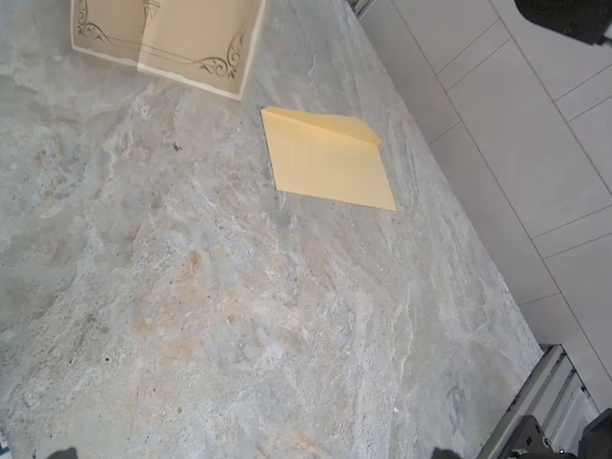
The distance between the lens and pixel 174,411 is 27.1 centimetres.
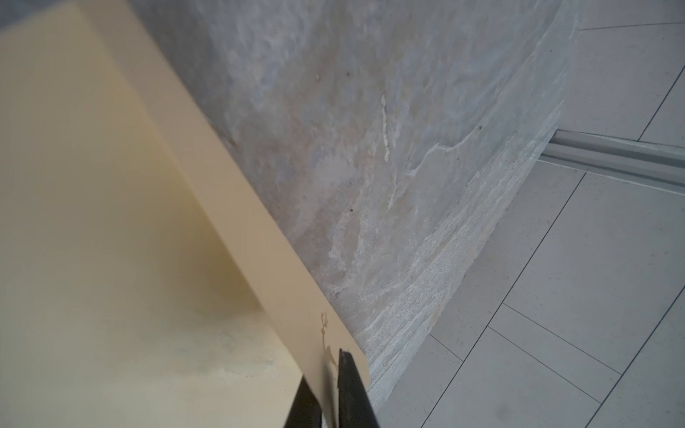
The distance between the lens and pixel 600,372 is 27.2 centimetres.
